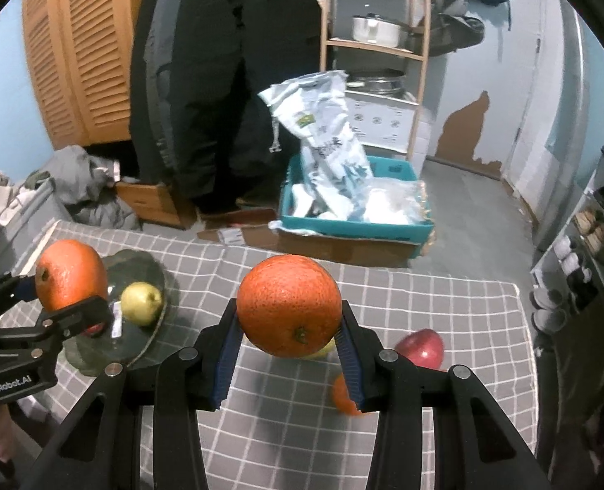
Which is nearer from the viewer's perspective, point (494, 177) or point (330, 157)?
point (330, 157)

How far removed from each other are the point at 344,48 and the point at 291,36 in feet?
1.16

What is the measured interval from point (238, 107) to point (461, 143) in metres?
1.45

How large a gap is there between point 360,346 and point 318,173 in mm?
530

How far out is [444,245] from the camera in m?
0.98

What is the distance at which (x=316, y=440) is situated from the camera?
0.25m

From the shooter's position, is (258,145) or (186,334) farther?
(258,145)

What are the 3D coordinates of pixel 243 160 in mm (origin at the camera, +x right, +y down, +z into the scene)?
(-158, -230, 656)

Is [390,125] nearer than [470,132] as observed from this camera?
Yes

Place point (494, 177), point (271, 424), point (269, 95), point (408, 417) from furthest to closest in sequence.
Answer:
point (494, 177)
point (269, 95)
point (271, 424)
point (408, 417)

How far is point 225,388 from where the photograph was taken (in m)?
0.07

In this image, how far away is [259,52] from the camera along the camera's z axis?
447 mm

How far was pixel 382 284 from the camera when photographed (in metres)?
0.39

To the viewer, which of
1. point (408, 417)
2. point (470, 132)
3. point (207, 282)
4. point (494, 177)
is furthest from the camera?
point (494, 177)

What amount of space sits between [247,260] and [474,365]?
1.371 feet

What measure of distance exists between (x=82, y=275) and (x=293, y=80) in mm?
506

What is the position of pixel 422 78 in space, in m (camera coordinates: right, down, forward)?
(0.341, -0.459, 0.539)

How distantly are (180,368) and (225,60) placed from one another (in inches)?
23.16

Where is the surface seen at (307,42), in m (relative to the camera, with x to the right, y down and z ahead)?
(0.026, -0.574, 0.557)

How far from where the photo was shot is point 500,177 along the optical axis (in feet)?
4.53

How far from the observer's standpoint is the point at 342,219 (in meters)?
0.57

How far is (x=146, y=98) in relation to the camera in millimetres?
482

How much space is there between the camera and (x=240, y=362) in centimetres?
31.4
